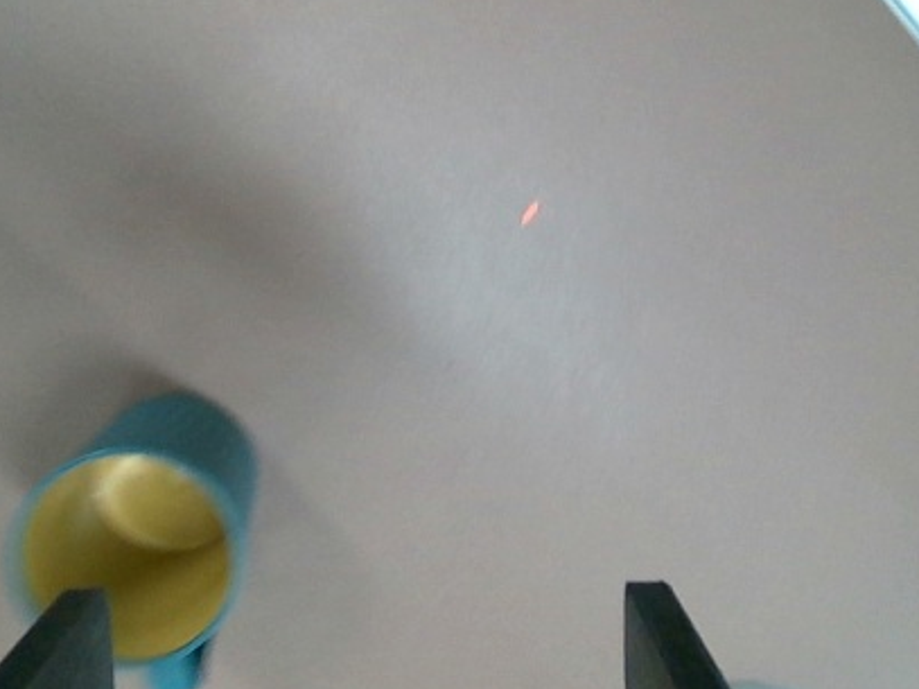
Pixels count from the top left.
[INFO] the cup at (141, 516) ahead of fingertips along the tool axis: 22.5 cm.
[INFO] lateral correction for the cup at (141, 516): Left.
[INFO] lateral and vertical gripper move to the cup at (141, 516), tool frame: Left: 11.6 cm, down: 7.3 cm.
